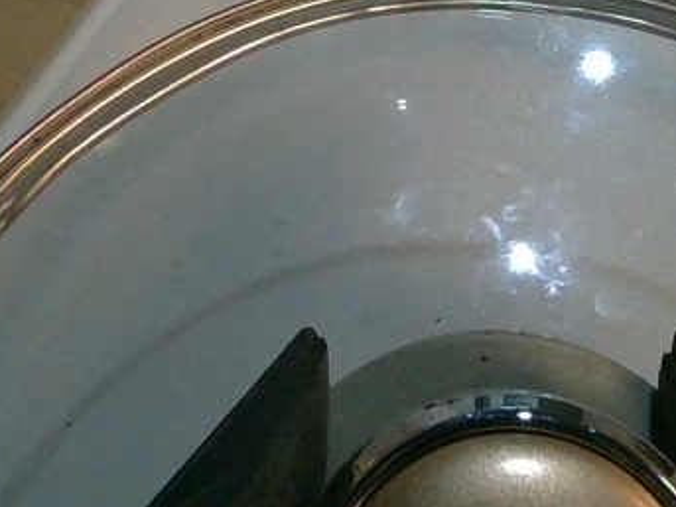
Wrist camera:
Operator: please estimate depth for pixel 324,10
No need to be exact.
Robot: 0.17 m
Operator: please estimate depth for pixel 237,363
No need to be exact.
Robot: 0.19 m
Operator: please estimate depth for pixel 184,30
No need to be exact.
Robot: 0.16 m
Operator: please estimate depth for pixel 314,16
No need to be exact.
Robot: 0.17 m
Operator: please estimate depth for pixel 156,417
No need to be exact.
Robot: 0.19 m
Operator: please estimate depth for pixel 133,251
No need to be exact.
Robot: 0.20 m
